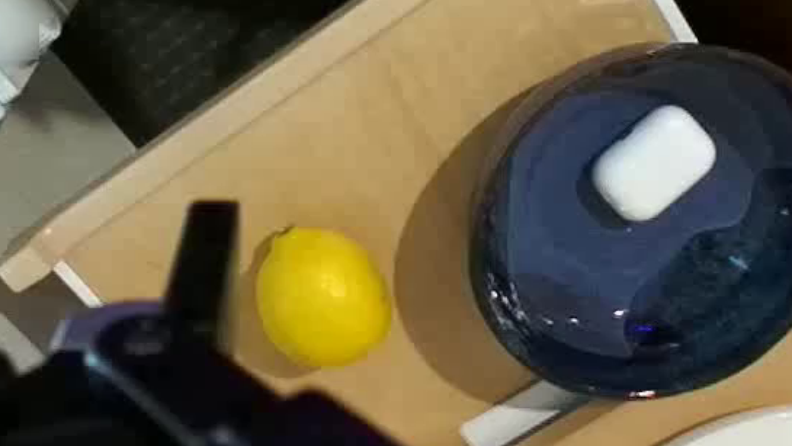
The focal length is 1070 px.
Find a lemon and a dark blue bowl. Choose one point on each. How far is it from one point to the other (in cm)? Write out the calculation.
Lemon: pixel (321, 294), depth ≈ 53.6 cm
Dark blue bowl: pixel (638, 308), depth ≈ 57.4 cm
Offset in the image plane ≈ 17.0 cm
Depth offset = 57.4 − 53.6 = 3.8 cm
Total distance = √(offset in the image plane² + depth offset²) = √(17.0² + 3.8²) = 17.4 cm
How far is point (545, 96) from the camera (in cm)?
50.8
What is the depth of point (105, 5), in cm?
120.8
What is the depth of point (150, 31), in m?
1.22
